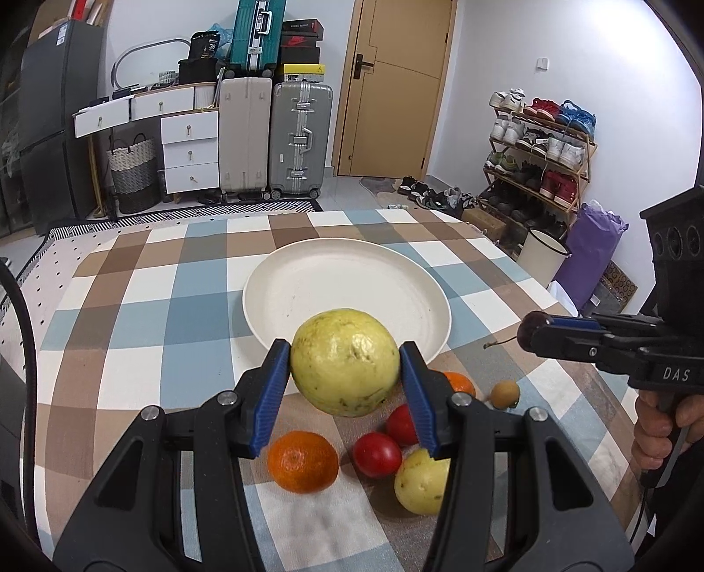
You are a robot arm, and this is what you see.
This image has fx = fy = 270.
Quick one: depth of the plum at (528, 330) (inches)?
From where the picture was taken, the plum at (528, 330) is about 5.3 in away.

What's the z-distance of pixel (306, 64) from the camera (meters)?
The distance between the lens and pixel (306, 64) is 1.260 m.

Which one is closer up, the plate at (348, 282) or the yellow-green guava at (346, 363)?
In this photo, of the plate at (348, 282) and the yellow-green guava at (346, 363), the one closer to the camera is the yellow-green guava.

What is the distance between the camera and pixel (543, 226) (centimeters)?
In camera coordinates, pixel (543, 226) has a depth of 121.5 cm.

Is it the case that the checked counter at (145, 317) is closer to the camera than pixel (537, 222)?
Yep.

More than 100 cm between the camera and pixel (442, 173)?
Yep.

